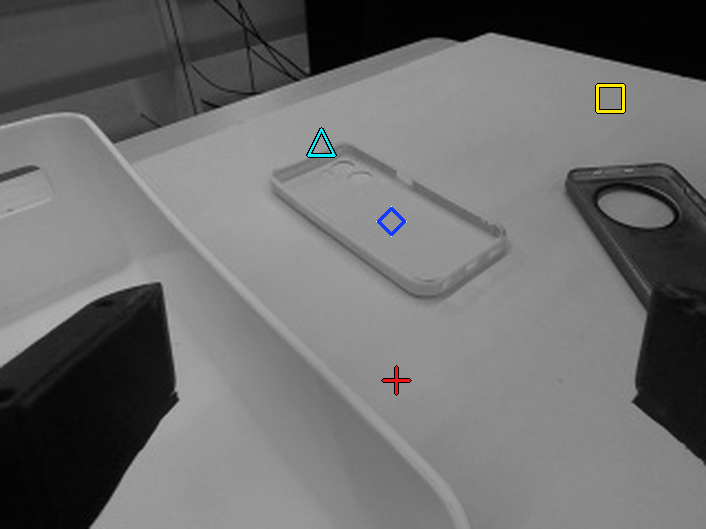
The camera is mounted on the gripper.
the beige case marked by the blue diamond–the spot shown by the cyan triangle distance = 13.5 centimeters.
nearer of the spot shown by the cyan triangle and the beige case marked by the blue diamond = The beige case marked by the blue diamond.
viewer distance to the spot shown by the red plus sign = 22.7 centimeters.
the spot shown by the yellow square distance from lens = 47.0 centimeters.
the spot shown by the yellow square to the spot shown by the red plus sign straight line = 40.6 centimeters.
